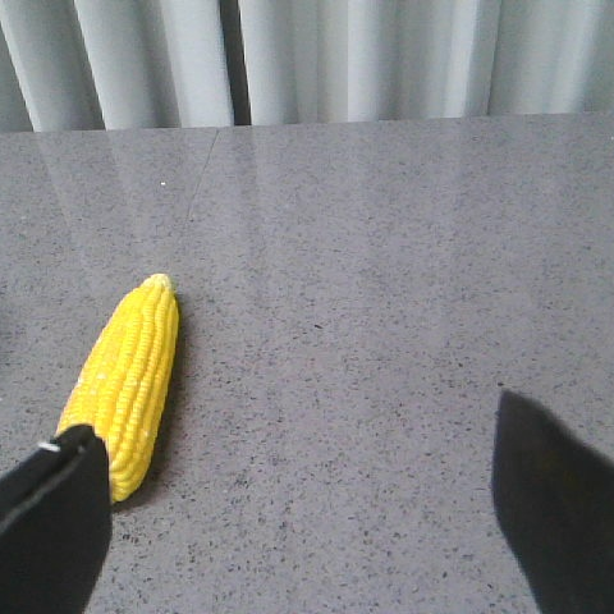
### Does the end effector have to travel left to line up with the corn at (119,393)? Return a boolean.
True

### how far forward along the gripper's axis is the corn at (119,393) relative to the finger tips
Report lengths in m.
About 0.198 metres.

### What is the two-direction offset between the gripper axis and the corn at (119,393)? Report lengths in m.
0.097 metres to the left and 0.098 metres down.

